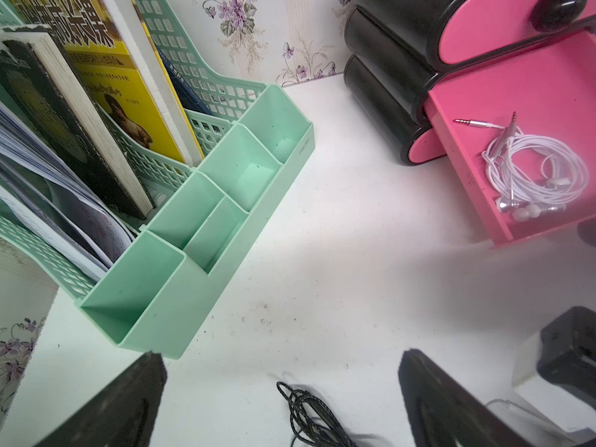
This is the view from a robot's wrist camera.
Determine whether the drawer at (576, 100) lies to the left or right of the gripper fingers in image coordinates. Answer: Right.
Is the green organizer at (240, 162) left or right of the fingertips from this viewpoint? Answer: Left.
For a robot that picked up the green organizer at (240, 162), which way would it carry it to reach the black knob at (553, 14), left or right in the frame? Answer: Right.
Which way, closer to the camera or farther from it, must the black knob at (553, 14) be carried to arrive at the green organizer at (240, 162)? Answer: Farther.
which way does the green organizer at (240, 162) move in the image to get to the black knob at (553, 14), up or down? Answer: Up.
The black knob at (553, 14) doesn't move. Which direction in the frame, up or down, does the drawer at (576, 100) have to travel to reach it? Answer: Up.
